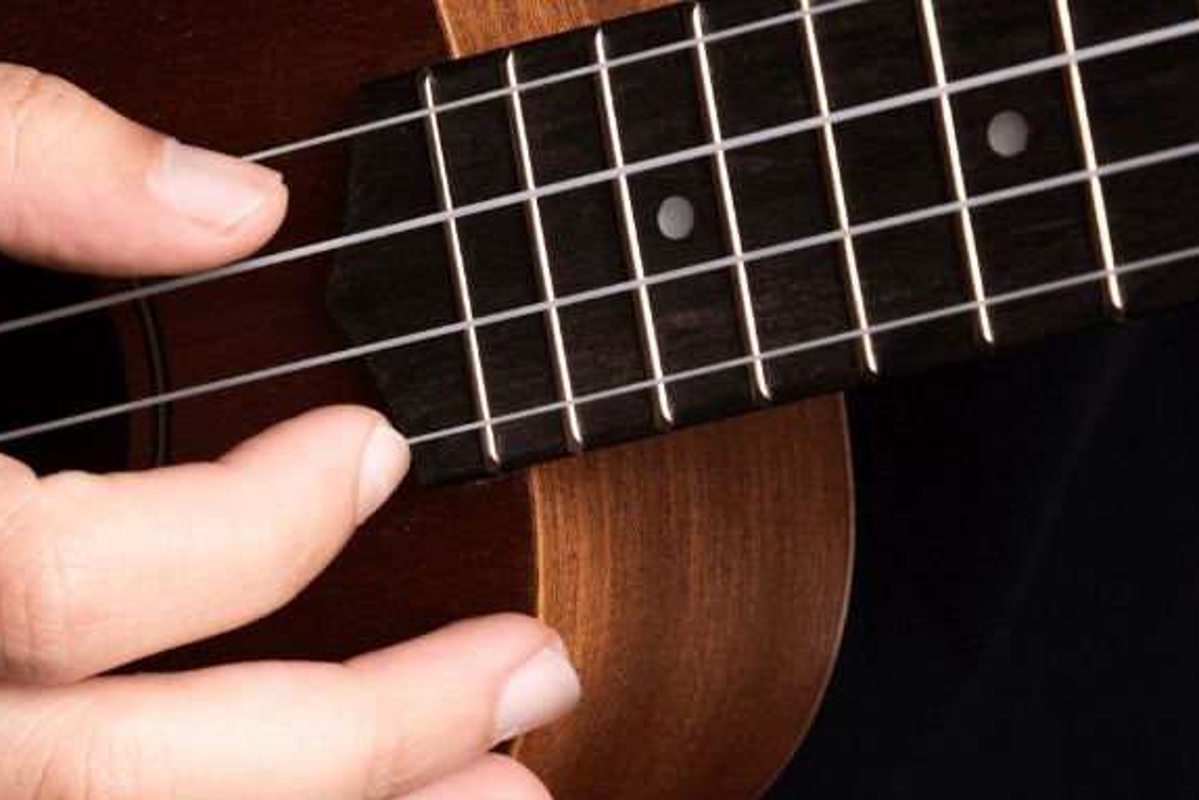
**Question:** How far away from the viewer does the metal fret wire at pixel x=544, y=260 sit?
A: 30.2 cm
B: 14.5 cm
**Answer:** A

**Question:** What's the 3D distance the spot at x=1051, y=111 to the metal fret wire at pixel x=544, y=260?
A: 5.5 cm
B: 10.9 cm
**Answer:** A

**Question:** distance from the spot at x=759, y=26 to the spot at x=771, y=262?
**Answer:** 2.5 cm

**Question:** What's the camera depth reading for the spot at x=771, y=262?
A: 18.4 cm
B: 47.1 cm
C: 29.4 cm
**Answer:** C

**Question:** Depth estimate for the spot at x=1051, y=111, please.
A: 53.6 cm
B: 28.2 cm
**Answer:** B

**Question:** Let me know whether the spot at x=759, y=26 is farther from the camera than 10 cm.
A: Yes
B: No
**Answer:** A

